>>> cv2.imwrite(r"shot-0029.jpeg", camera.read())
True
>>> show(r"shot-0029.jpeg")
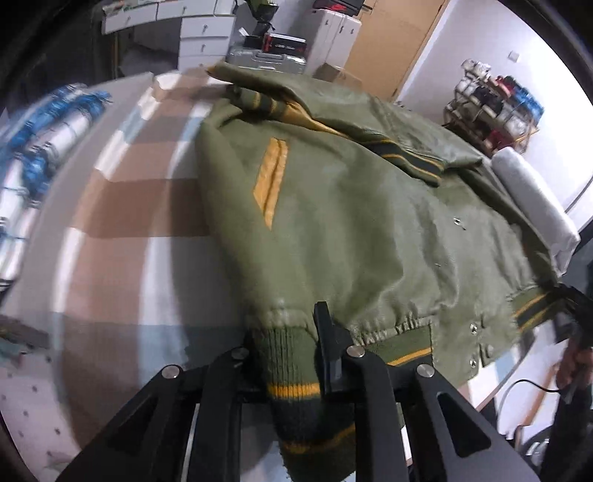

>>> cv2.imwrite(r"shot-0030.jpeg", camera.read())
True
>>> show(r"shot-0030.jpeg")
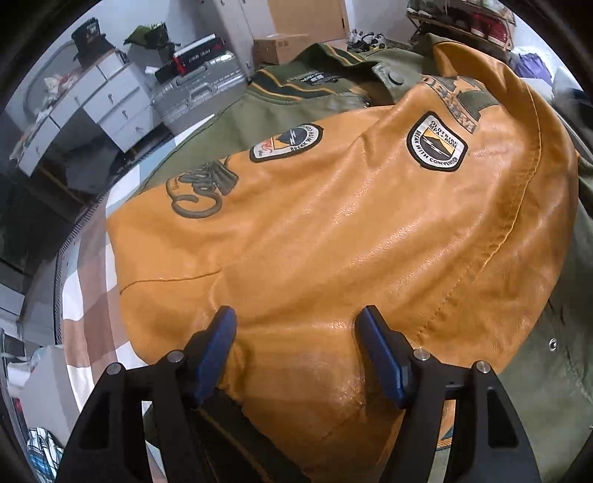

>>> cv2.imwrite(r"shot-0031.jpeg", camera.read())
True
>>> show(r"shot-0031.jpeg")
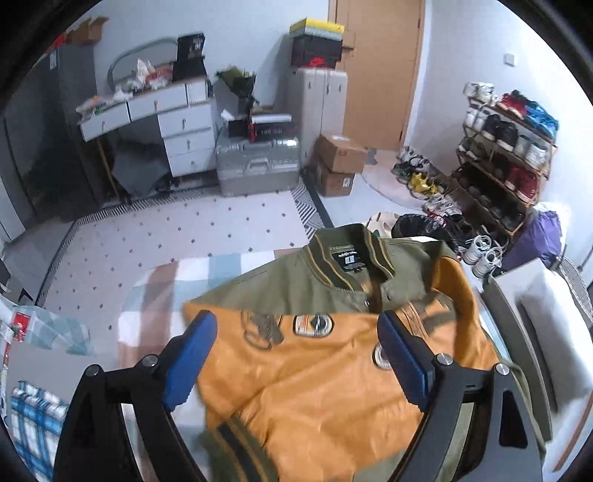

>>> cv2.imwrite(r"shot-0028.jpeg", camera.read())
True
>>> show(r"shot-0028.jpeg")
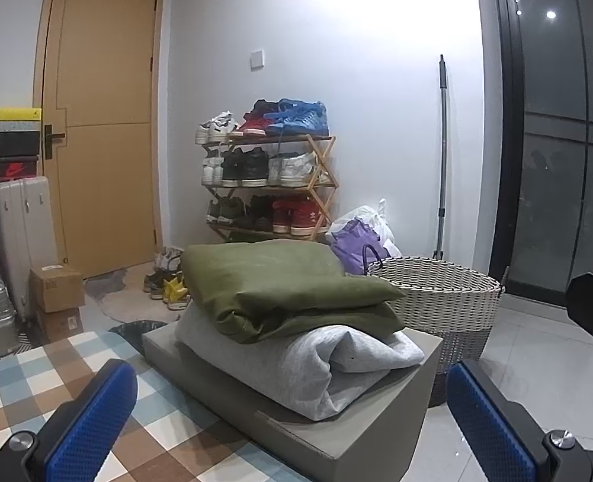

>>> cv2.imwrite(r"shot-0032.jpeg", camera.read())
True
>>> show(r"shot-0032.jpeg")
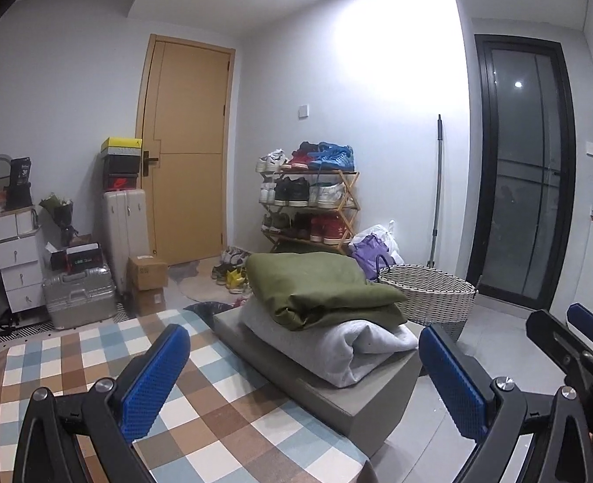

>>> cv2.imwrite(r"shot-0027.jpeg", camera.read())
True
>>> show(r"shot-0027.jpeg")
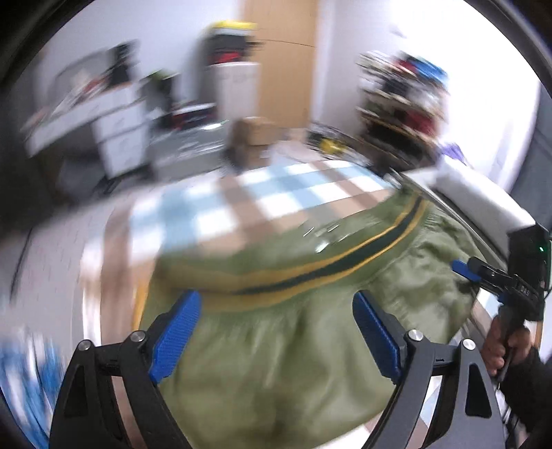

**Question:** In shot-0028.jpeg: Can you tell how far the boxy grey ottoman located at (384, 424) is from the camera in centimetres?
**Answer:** 43.0

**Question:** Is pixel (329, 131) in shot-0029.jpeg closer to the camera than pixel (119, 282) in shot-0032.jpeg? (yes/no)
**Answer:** Yes

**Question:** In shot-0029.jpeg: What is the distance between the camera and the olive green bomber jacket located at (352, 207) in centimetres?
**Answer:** 16.0

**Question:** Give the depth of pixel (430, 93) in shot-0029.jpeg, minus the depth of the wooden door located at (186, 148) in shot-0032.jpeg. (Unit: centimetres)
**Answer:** -64.0

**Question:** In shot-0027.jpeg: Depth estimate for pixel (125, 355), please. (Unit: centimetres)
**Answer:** 5.1

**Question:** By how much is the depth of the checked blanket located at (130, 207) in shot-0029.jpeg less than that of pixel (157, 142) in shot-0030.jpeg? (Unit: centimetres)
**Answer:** 91.2

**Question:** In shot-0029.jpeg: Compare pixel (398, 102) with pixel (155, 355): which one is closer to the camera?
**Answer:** pixel (155, 355)

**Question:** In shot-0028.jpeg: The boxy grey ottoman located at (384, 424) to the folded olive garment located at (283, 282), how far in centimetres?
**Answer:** 23.7

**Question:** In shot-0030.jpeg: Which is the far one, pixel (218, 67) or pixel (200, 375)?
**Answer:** pixel (218, 67)

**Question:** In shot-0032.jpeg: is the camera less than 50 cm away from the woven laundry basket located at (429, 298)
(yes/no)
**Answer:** No

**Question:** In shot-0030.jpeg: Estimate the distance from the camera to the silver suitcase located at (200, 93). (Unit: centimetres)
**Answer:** 79.8

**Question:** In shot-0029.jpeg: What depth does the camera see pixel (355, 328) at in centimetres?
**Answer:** 11.3

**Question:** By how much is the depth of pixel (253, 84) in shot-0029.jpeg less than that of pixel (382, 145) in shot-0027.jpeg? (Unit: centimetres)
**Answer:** 113.5

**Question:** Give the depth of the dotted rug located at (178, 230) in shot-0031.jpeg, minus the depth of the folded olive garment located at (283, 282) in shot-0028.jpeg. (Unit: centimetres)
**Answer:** 65.6

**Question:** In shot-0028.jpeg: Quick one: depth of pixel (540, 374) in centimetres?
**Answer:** 117.3

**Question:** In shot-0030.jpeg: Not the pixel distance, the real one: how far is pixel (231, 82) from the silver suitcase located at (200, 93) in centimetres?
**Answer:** 15.6

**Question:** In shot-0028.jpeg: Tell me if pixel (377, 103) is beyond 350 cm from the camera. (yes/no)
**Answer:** No

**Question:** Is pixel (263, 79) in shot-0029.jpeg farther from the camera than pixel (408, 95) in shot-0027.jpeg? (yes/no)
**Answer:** No

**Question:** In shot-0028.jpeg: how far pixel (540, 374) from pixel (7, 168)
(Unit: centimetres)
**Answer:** 246.0

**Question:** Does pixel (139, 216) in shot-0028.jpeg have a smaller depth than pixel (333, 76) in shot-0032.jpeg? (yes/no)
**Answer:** No

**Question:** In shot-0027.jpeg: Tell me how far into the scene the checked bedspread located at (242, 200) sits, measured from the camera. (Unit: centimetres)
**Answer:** 48.2

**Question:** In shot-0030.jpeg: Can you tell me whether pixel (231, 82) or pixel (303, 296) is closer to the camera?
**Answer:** pixel (303, 296)

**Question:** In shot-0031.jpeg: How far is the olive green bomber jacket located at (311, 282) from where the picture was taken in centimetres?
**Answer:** 38.3

